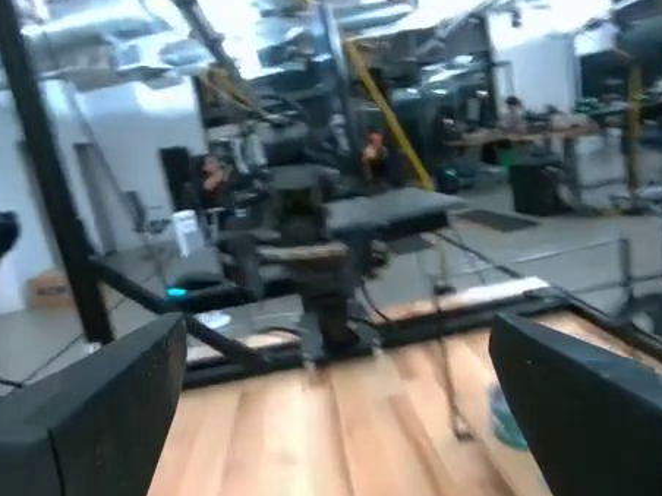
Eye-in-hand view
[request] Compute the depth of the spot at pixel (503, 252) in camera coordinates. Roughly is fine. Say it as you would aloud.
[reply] three hundred fifty-two centimetres
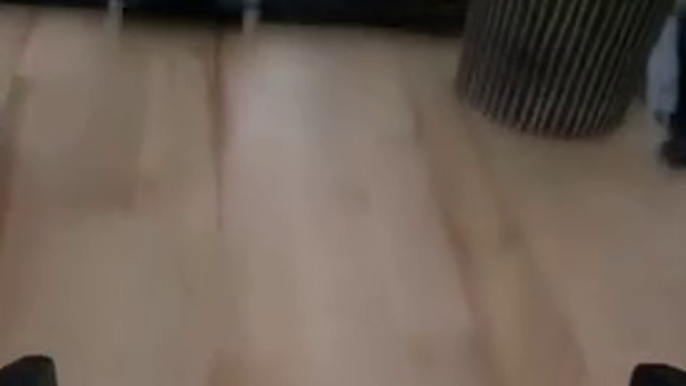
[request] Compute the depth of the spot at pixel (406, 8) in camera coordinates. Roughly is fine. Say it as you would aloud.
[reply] seventy-one centimetres
